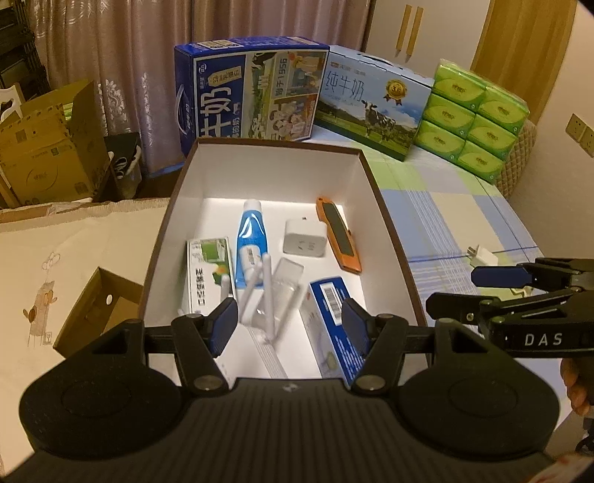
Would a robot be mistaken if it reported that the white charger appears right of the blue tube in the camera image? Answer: no
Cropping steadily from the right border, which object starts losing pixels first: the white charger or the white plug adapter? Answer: the white charger
